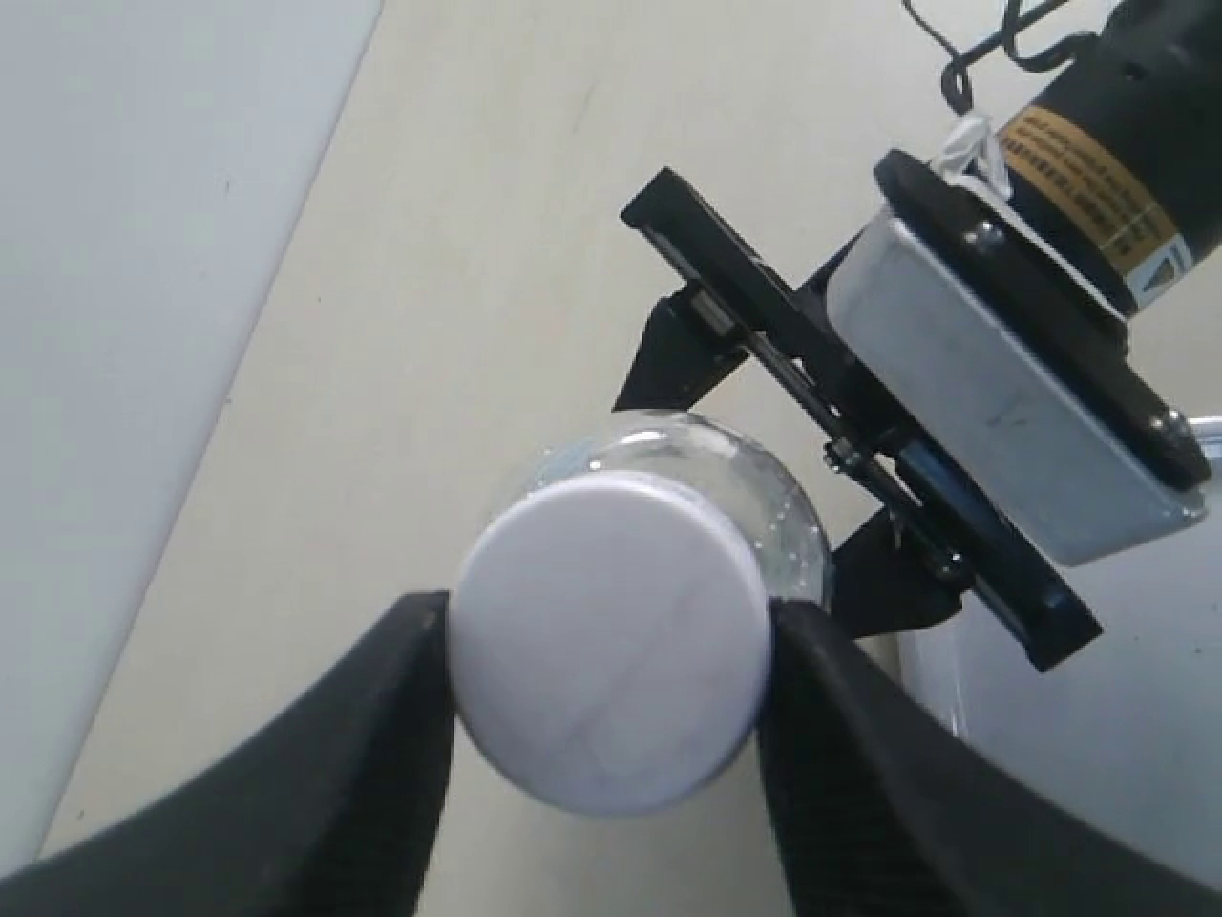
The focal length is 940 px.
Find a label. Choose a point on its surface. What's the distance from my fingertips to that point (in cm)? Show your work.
Where the fingertips would meet: at (619, 667), depth ≈ 12.0 cm
Label: at (1054, 153), depth ≈ 21.3 cm
Forward = object depth - fingertip depth = 21.3 - 12.0 = 9.3 cm
Right of the fingertips ≈ 9.9 cm
Down from the fingertips ≈ -9.1 cm
Straight-line distance = √(forward² + right² + down²) = √(9.3² + 9.9² + (-9.1)²) = 16.3 cm
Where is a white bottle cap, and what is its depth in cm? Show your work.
Position in the image: (608, 639)
Opposite edges: (609, 472), (609, 814)
Size in the image = 814 - 472 = 342 px
Actual size ≈ 3.7 cm
Distance from the camera = focal length × actual size / size in the image = 940 × 3.7 / 342 = 10.2 cm
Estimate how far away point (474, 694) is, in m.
0.10
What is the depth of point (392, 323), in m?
0.43
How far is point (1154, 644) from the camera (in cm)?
28.7
